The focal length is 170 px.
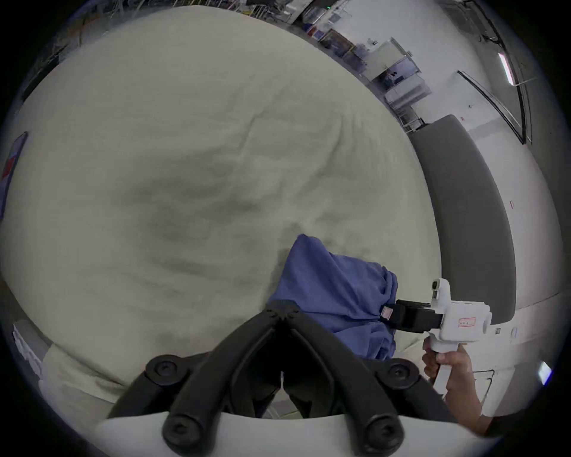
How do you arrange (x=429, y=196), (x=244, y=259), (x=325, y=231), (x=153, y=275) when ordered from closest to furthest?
(x=153, y=275)
(x=244, y=259)
(x=325, y=231)
(x=429, y=196)

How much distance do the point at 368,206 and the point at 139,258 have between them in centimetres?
38.1

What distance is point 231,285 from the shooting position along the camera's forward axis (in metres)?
0.160

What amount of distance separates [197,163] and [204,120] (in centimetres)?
7.4

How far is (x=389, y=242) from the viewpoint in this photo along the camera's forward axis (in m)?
0.345

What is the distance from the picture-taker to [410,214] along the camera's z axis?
0.482 m

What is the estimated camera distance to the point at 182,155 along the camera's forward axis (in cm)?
15.9

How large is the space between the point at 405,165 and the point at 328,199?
646 mm

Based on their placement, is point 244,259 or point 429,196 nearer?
point 244,259

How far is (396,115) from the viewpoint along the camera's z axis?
14.637ft

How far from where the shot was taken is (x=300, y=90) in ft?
1.033

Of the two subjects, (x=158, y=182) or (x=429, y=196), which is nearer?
(x=158, y=182)

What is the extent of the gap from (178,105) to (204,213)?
173 millimetres

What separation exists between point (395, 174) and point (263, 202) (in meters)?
0.522

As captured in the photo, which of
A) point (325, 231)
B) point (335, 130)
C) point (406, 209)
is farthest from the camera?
point (406, 209)

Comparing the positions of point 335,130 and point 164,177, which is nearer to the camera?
point 164,177

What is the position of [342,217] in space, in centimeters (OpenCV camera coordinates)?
(9.4, -2.0, 27.0)

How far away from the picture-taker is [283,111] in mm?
261

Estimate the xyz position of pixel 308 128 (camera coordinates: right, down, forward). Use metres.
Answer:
(0.044, -0.190, 0.283)

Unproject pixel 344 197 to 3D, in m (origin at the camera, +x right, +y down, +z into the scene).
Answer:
(0.104, -0.056, 0.286)

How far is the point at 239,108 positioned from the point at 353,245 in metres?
0.289

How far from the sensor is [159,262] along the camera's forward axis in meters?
0.128

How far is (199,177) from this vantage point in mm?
166
